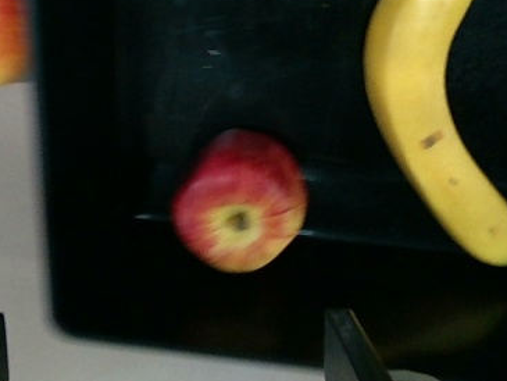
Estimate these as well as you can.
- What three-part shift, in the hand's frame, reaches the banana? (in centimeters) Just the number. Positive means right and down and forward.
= 11.4, -10.6, 9.8
